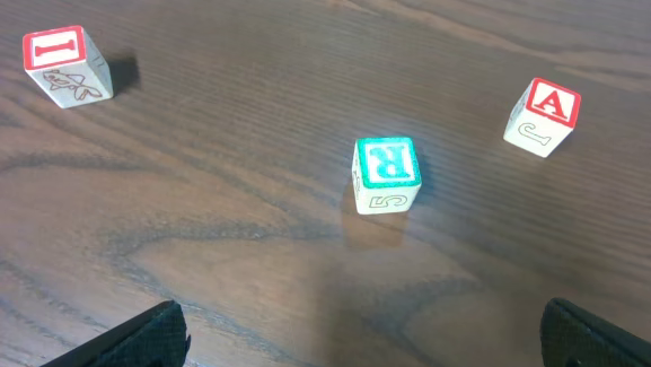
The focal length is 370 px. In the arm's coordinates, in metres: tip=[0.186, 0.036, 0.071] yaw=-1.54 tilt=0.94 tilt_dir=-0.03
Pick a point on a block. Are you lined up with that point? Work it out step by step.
Block: at (66, 66)
Spot straight below the gripper: (343, 359)
Offset right in the image ≈ -0.155 m
Offset up in the image ≈ 0.138 m
Image right, in the arm's axes = (cos(yaw), sin(yaw)) = (cos(-1.54), sin(-1.54)) = (0.031, -1.000)
Image up, in the arm's axes = (-sin(yaw), cos(yaw)) = (1.000, 0.031)
Move = offset right * image right + offset up * image up = -0.155 * (0.031, -1.000) + 0.138 * (1.000, 0.031) = (0.133, 0.159) m
Target = tip + move = (0.186, 0.036) + (0.133, 0.159) = (0.319, 0.195) m
Length of the move = sqrt(0.133^2 + 0.159^2) = 0.207 m
Lined up (within 0.02 m)? 0.207 >= 0.02, so no
